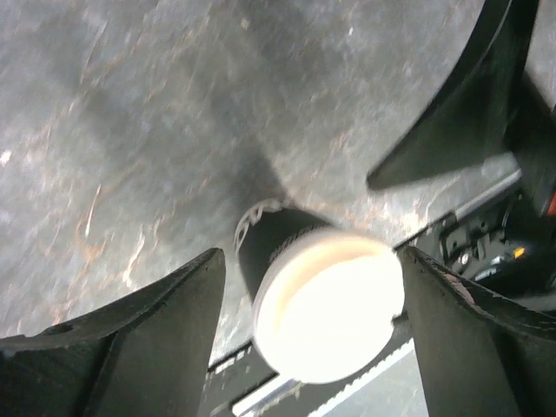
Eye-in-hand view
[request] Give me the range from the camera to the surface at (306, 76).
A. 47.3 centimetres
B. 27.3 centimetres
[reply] B
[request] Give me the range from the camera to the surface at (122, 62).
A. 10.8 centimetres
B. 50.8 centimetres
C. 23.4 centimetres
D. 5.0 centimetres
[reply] C
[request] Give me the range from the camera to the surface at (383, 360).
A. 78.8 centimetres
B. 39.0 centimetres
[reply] B
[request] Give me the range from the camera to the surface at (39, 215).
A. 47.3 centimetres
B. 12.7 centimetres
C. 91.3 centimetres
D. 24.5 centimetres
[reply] D
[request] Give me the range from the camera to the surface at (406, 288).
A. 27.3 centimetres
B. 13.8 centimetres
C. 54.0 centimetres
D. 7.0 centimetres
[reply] B
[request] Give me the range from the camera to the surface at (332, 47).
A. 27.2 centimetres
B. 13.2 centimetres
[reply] A
